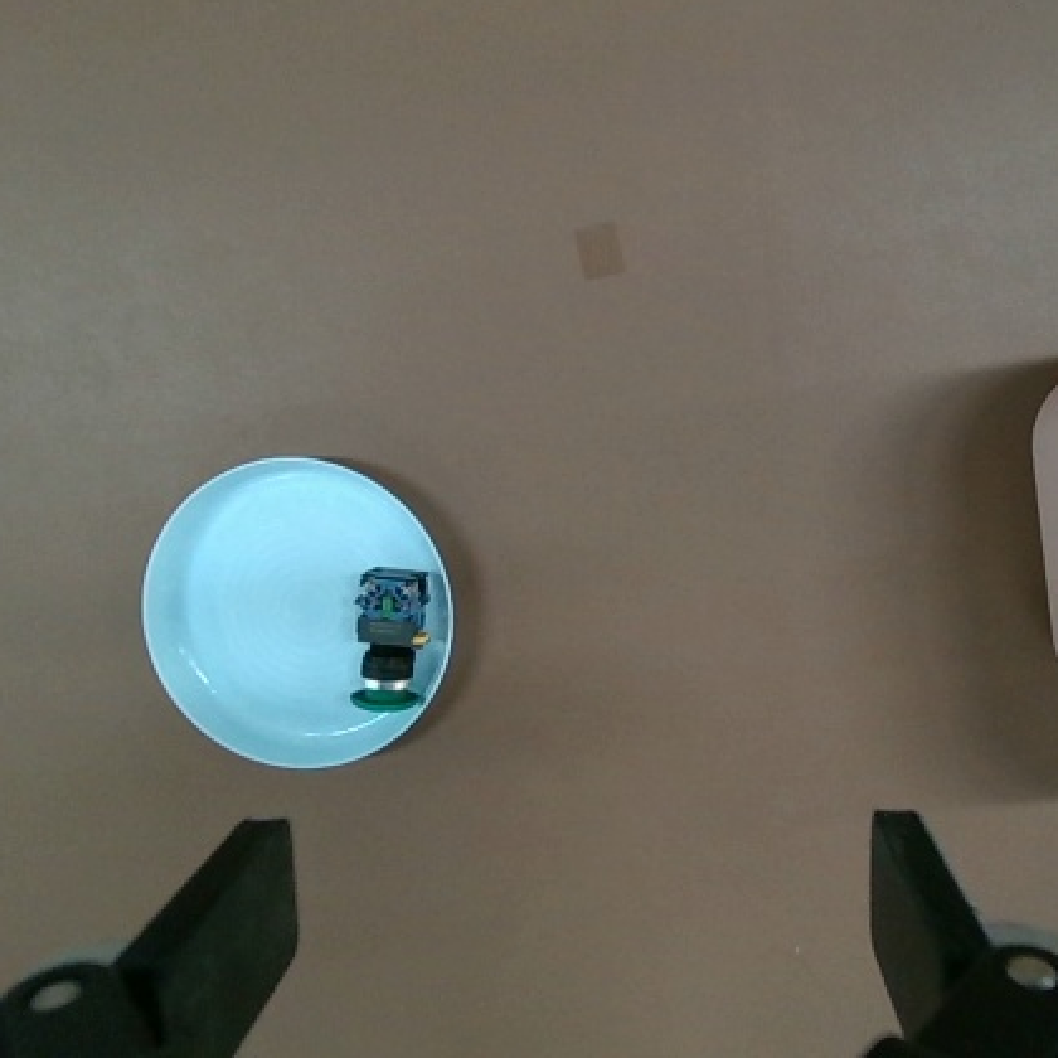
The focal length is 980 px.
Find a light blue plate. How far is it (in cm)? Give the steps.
Position in the image: (258, 560)
Edge pixels: (144, 613), (452, 613)
Apparent size = 452 − 144 = 308 px
True size ≈ 18.4 cm
Depth = focal length × true size ÷ apparent size = 980 × 18.4 ÷ 308 = 58.5 cm
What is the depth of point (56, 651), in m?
0.597
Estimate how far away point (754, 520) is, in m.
0.565
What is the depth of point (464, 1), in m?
0.549
